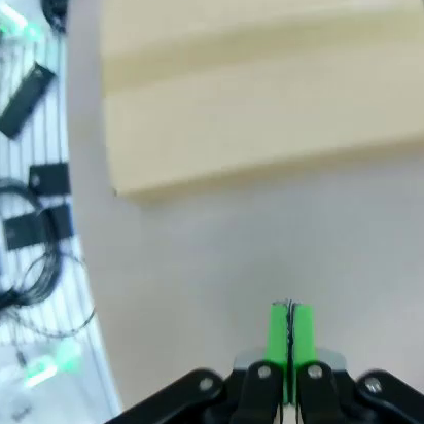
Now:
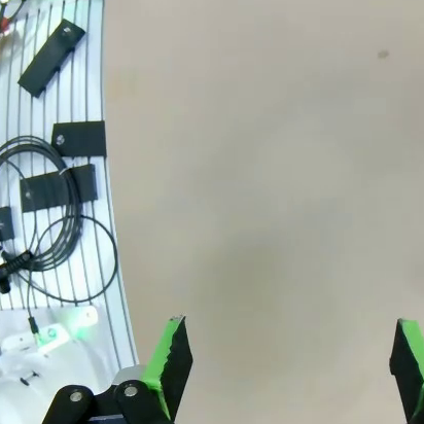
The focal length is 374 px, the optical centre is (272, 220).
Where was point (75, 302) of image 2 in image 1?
[60, 336]
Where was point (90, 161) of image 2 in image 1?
[65, 200]
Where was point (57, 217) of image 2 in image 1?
[38, 255]
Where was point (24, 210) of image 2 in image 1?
[7, 249]
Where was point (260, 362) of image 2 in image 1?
hidden
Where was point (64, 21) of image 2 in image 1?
[35, 63]
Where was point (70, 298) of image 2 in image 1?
[55, 333]
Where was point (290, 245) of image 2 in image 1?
[251, 273]
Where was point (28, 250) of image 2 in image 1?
[13, 287]
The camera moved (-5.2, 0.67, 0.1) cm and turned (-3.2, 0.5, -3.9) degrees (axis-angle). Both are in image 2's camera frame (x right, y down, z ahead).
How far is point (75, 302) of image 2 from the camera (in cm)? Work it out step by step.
Match in image 1: (60, 336)
Lens distortion: too large to triangulate
Depth by eye ~ 56.5 cm
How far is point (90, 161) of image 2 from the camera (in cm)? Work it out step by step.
Match in image 1: (65, 200)
Lens distortion: too large to triangulate
Depth by eye ~ 56.0 cm
